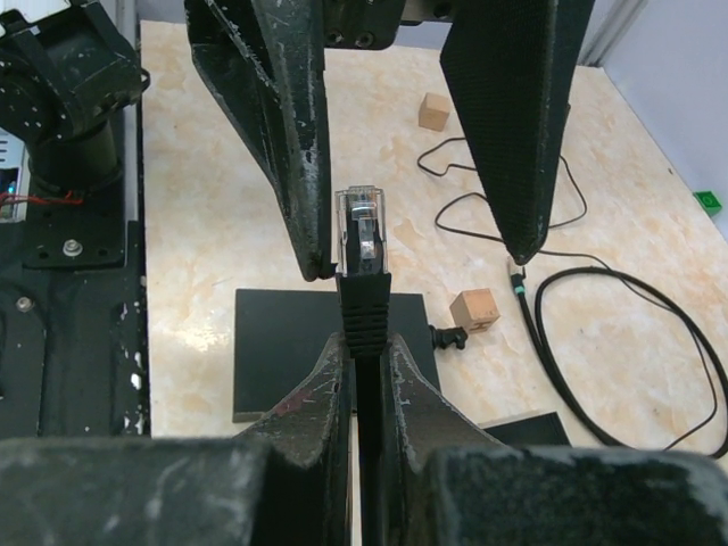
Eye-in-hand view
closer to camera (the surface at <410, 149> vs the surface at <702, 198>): the surface at <410, 149>
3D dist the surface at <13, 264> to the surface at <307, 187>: 379mm
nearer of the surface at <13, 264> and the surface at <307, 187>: the surface at <307, 187>
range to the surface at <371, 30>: 147mm
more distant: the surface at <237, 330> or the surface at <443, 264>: the surface at <443, 264>
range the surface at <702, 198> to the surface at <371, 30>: 709mm
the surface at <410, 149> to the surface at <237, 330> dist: 311mm
